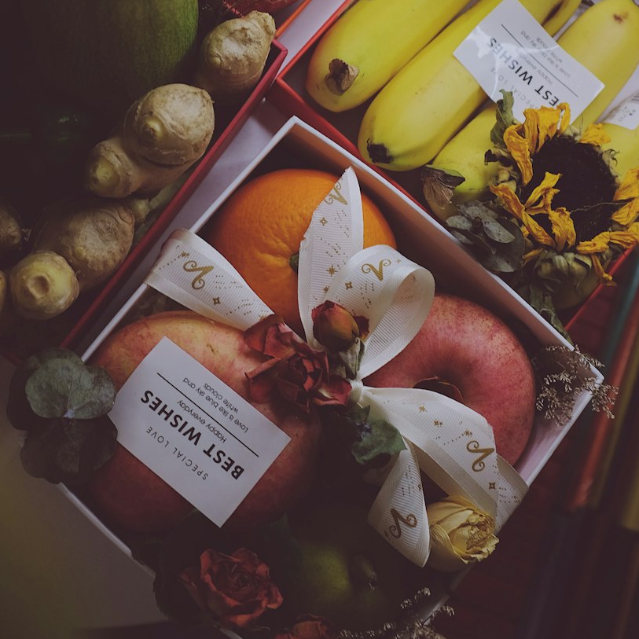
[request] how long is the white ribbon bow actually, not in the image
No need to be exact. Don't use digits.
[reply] nineteen centimetres
